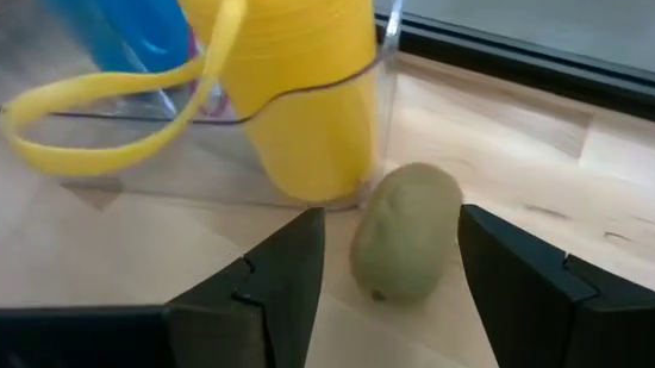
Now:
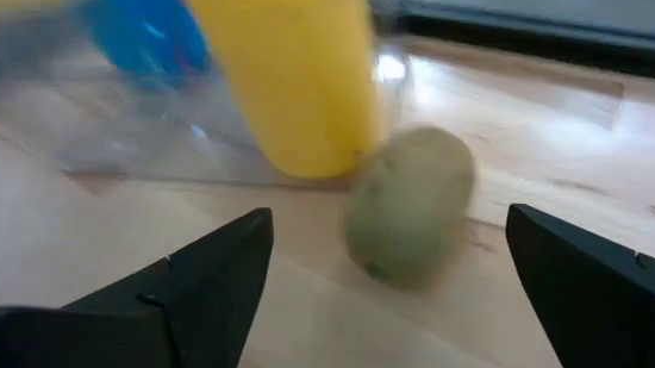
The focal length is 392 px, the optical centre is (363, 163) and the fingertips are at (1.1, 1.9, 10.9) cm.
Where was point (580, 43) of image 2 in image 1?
[555, 74]
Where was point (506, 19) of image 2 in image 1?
[488, 44]
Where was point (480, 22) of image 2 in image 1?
[464, 45]
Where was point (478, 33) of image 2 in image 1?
[460, 55]
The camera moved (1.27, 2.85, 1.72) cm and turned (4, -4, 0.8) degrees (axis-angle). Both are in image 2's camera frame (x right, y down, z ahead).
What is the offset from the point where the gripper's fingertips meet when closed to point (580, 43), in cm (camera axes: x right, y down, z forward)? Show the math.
Same point in image 1: (555, 74)
Lens distortion: small
Without the rotation = (555, 74) rotated by (-4, 4, -0.8) degrees = (586, 97)
Shift in y = 97 − 43 = 54 px
Pixels from centre = 97 − 163 = -66 px
Depth = (focal length × move down − pixels from centre × move ahead) ÷ shift = (392 × 2.85 − (-66) × 1.72) ÷ 54 = (1117.2 − (-113.52)) ÷ 54 = 1230.72 ÷ 54 = 22.8 cm
Right of the camera ≈ 12.8 cm
Down from the camera ≈ -7.1 cm
From the fingertips = (right, down, depth) − fingertips = (12.8, -7.1, 22.8) − (1.1, 1.9, 10.9) = (11.7, -9.0, 11.9) cm
If I closed now, would that point be between the fingertips? no
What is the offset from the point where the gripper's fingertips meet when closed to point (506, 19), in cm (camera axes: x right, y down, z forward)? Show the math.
Same point in image 1: (488, 44)
Lens distortion: small
Without the rotation = (488, 44) rotated by (-4, 4, -0.8) degrees = (515, 69)
Shift in y = 69 − 19 = 50 px
Pixels from centre = 69 − 163 = -94 px
Depth = (focal length × move down − pixels from centre × move ahead) ÷ shift = (392 × 2.85 − (-94) × 1.72) ÷ 50 = (1117.2 − (-161.68)) ÷ 50 = 1278.88 ÷ 50 = 25.6 cm
Right of the camera ≈ 9.5 cm
Down from the camera ≈ -9.5 cm
From the fingertips = (right, down, depth) − fingertips = (9.5, -9.5, 25.6) − (1.1, 1.9, 10.9) = (8.4, -11.4, 14.7) cm
If I closed now, would that point be between the fingertips? no
